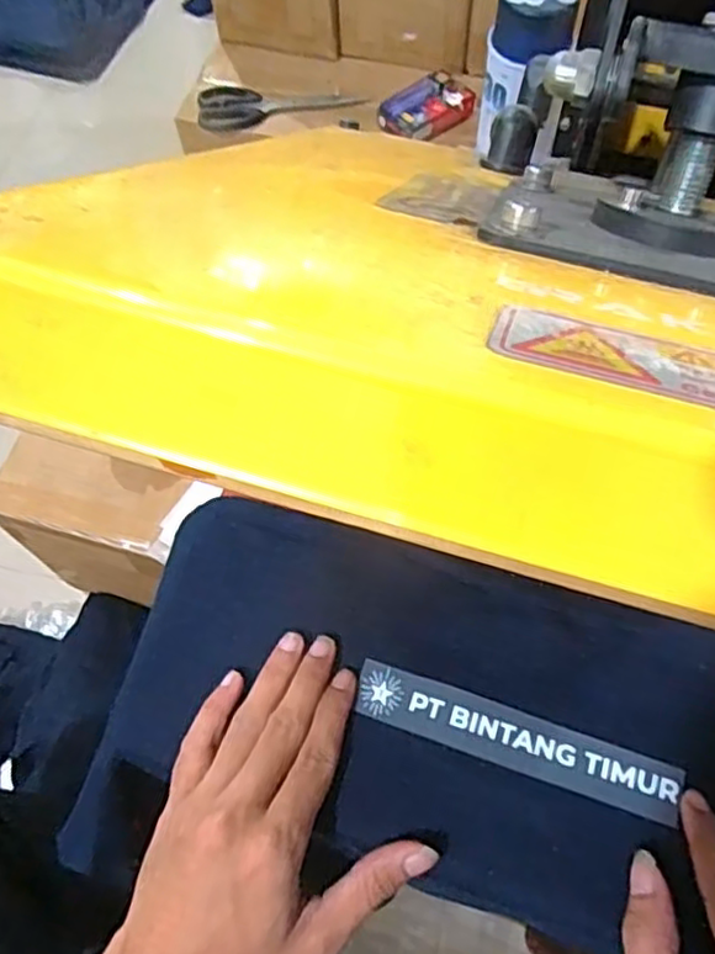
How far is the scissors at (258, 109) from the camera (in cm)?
86.9
